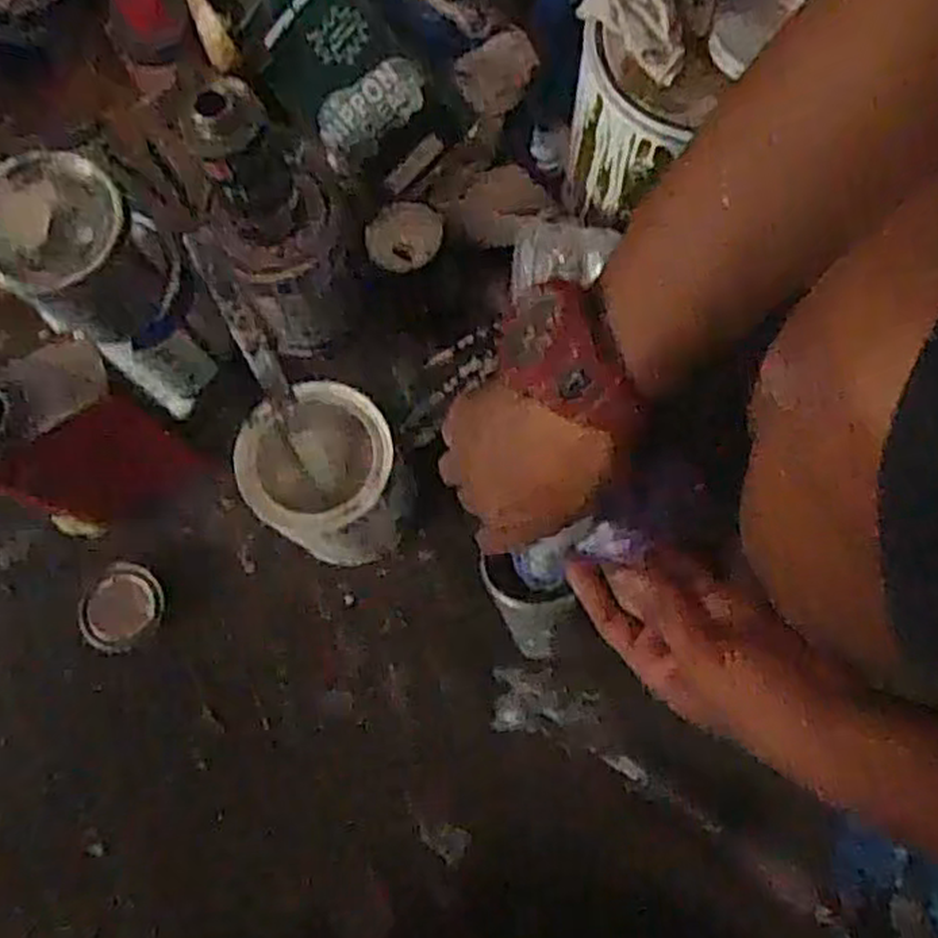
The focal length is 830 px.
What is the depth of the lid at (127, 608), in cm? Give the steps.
Endpoints: (121, 561), (121, 654)
Physical size ≈ 7.4 cm
Apparent size = 654 − 561 = 93 px
Depth = focal length × physical size ÷ apparent size = 830 × 7.4 ÷ 93 = 66.0 cm
